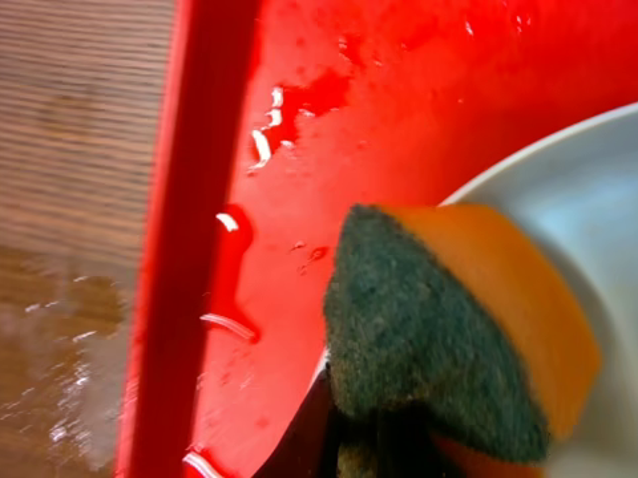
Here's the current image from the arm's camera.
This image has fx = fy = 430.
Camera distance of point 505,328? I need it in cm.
7.6 cm
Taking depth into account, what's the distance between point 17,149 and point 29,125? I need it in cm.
0.9 cm
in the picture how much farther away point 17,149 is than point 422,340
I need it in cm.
7.5 cm
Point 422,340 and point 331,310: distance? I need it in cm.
1.7 cm
